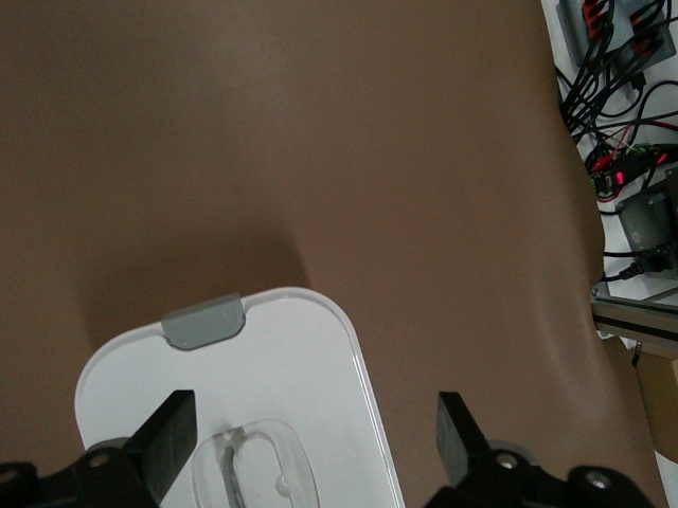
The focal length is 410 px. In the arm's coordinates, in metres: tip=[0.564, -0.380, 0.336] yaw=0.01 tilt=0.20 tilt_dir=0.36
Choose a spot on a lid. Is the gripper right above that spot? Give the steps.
Lid: at (290, 429)
Spot straight below the gripper: (290, 328)
Gap right in the image ≈ -0.001 m
Gap up in the image ≈ -0.089 m
Image right, in the arm's axes = (cos(yaw), sin(yaw)) = (cos(0.01), sin(0.01)) = (1.000, 0.010)
Image up, in the arm's axes = (-sin(yaw), cos(yaw)) = (-0.010, 1.000)
Move = gap right × image right + gap up × image up = -0.001 × (1.000, 0.010) + (-0.089) × (-0.010, 1.000) = (0.000, -0.089) m
Target = tip + move = (0.564, -0.380) + (0.000, -0.089) = (0.564, -0.469) m
Distance to move = √(0.000² + (-0.089)²) = 0.089 m
Lined up (within 0.02 m)? 0.089 ≥ 0.02, so no
